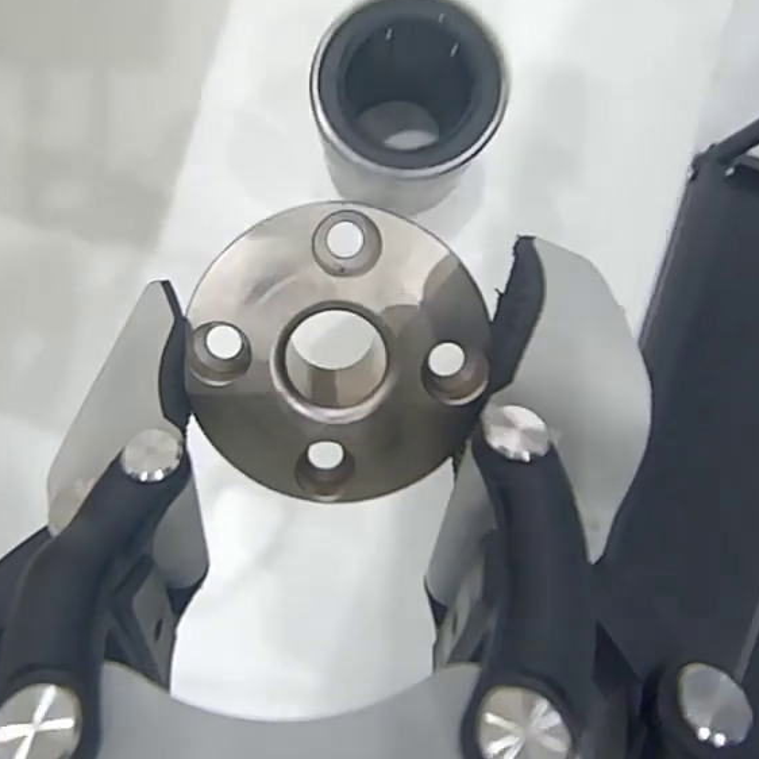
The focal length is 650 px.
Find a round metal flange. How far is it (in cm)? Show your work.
Position in the image: (346, 427)
Edges: (334, 502), (342, 203)
Size in pixels = sqrt((342 - 334)^2 + (502 - 203)^2) = 299 px
Real size: about 5.1 cm
Depth = focal length * real size / size in pixels = 650 * 5.1 / 299 = 11.1 cm
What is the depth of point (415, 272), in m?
0.108
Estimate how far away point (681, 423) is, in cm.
75.3
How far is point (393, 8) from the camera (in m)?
0.163
